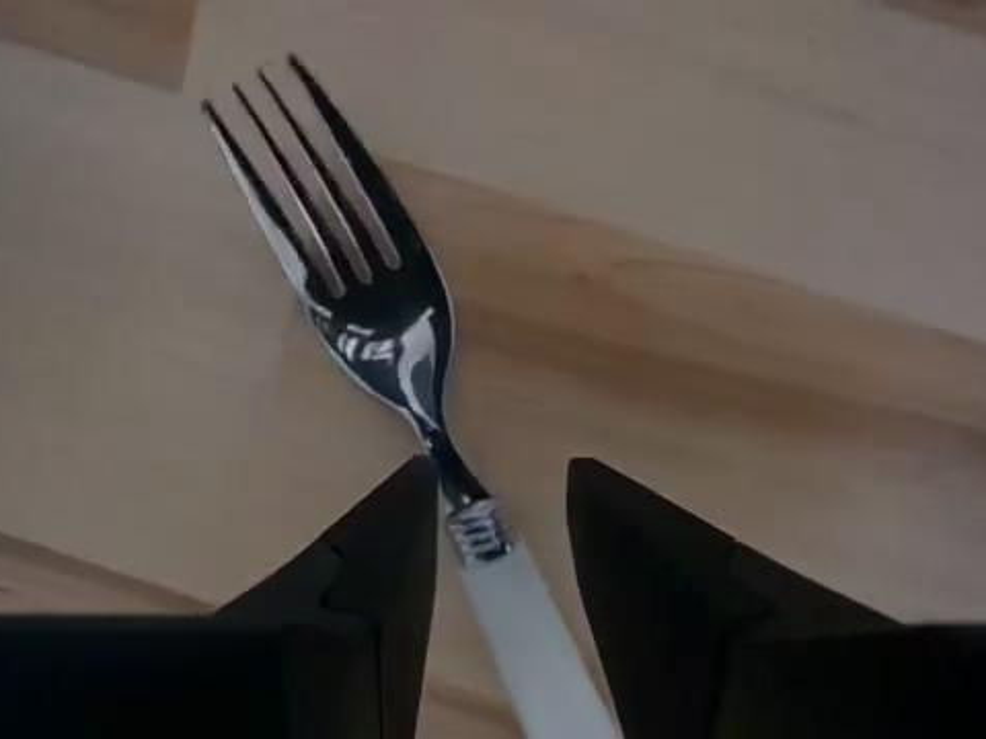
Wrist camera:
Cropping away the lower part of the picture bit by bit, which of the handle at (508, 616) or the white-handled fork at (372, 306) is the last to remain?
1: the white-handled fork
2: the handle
1
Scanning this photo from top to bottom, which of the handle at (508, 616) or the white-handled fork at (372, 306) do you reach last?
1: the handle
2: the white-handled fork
1
